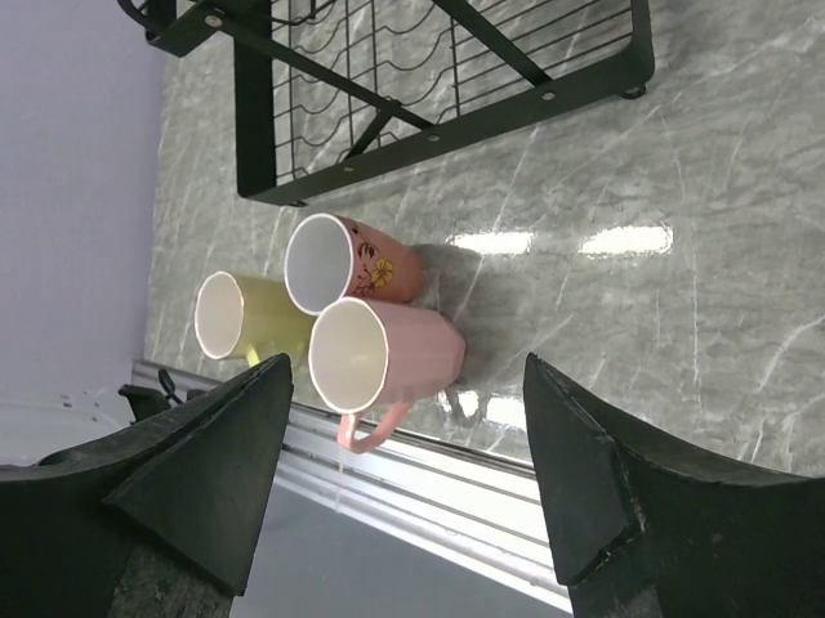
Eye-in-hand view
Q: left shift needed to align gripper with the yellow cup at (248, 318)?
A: yes
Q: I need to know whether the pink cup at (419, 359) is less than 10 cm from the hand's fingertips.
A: no
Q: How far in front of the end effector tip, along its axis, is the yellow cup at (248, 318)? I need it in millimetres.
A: Roughly 196 mm ahead of the tips.
